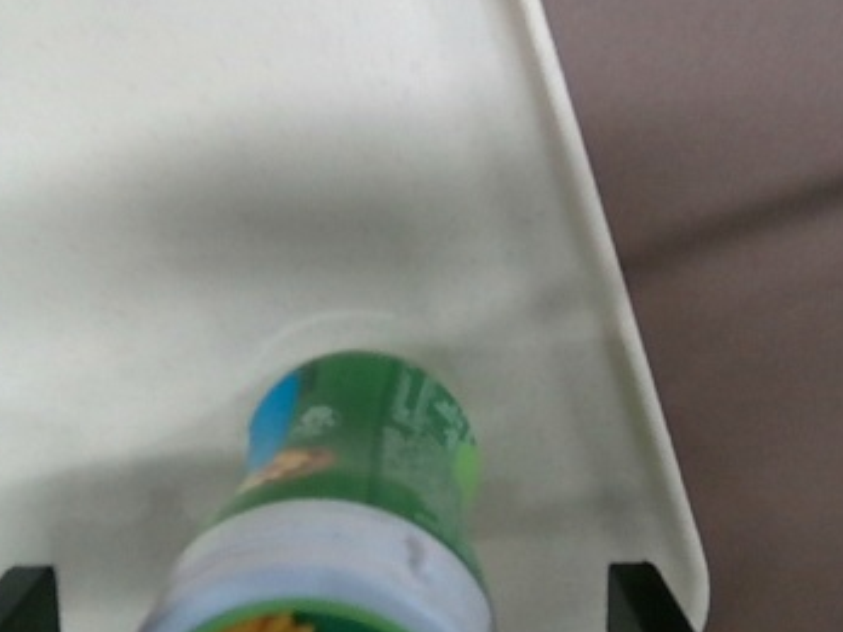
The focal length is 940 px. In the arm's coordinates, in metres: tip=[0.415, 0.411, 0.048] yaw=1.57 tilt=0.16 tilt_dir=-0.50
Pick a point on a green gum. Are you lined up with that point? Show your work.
Green gum: pixel (333, 628)
Spot straight below the gripper: (342, 573)
Offset right in the picture ~ 0.003 m
Offset up in the picture ~ 0.011 m, after correcting for the viewing angle (in raw pixels, the point is below the landing spot)
Picture right, in the arm's axes = (cos(yaw), sin(yaw)) = (cos(1.57), sin(1.57)) = (0.001, 1.000)
Picture up, in the arm's axes = (-sin(yaw), cos(yaw)) = (-1.000, 0.001)
Move = offset right * picture right + offset up * picture up = 0.003 * (0.001, 1.000) + 0.011 * (-1.000, 0.001) = (-0.011, 0.003) m
Target = tip + move = (0.415, 0.411) + (-0.011, 0.003) = (0.404, 0.414) m
Distance to move = sqrt((-0.011)**2 + 0.003**2) = 0.011 m
Lined up (within 0.02 m)? 0.011 < 0.02, so yes
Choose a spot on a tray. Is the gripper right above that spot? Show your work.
Tray: pixel (342, 35)
Spot straight below the gripper: (342, 573)
Offset right in the picture ~ -0.004 m
Offset up in the picture ~ 0.085 m
Picture right, in the arm's axes = (cos(yaw), sin(yaw)) = (cos(1.57), sin(1.57)) = (0.001, 1.000)
Picture up, in the arm's axes = (-sin(yaw), cos(yaw)) = (-1.000, 0.001)
Move = offset right * picture right + offset up * picture up = -0.004 * (0.001, 1.000) + 0.085 * (-1.000, 0.001) = (-0.085, -0.004) m
Target = tip + move = (0.415, 0.411) + (-0.085, -0.004) = (0.330, 0.407) m
Distance to move = sqrt((-0.085)**2 + (-0.004)**2) = 0.085 m
Lined up (within 0.02 m)? 0.085 >= 0.02, so no
